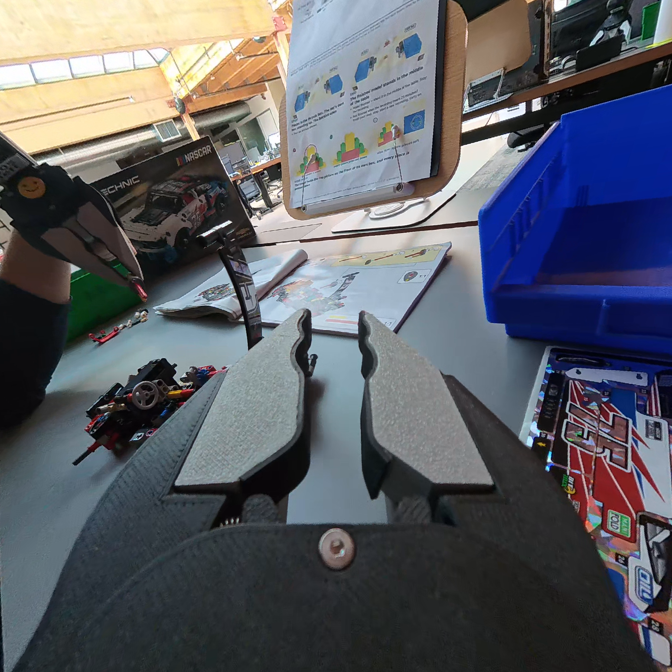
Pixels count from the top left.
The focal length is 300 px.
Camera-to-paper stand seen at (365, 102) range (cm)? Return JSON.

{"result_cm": 47.8}

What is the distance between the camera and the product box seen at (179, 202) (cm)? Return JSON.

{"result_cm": 82.0}

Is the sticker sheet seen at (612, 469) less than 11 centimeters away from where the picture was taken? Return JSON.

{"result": false}

